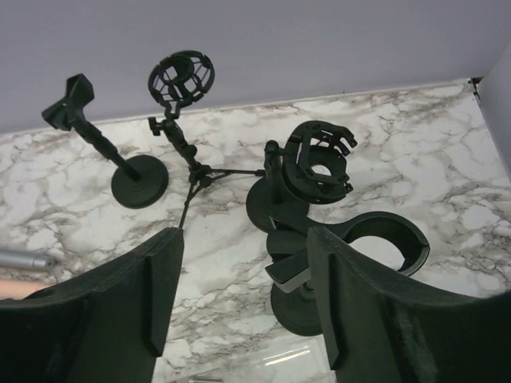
**Is the black tripod stand at [181, 79] positioned to the left or right of the gripper in this frame? Return JSON.**
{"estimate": "left"}

**What's the approach-axis offset to the black tripod stand at [181, 79] from the fingertips, in inches? Return JSON.**
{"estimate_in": 12.6}

